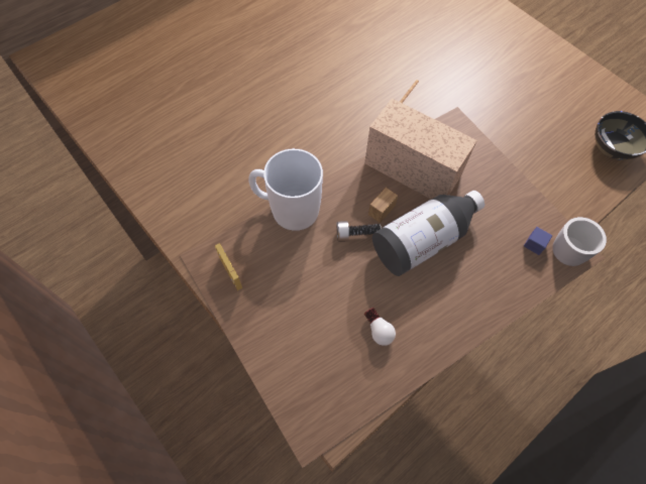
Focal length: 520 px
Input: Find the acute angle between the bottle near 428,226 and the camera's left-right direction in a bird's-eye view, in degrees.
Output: 33 deg
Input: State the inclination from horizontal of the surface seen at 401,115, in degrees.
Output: 0 deg
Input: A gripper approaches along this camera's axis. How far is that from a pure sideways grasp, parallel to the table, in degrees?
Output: 63 deg
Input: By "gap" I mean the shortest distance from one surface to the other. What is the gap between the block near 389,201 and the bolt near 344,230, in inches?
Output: 0.4 in
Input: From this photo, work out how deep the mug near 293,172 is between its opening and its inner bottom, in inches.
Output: 3.8 in
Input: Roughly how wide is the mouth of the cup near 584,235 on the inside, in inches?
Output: 1.9 in
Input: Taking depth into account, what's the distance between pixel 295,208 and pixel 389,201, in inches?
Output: 5.7 in
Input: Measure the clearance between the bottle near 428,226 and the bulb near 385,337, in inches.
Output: 2.3 in
